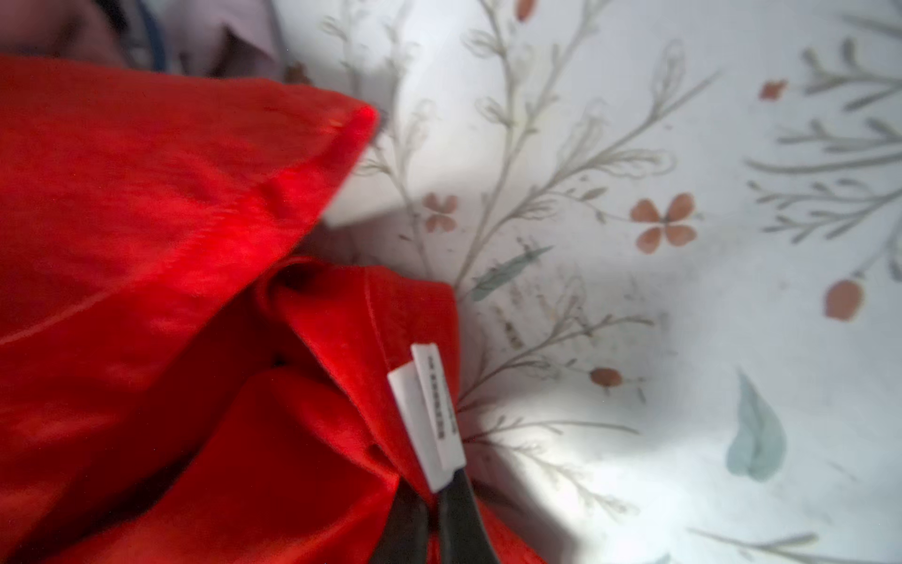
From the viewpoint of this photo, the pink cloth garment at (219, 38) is 11.7 centimetres away.
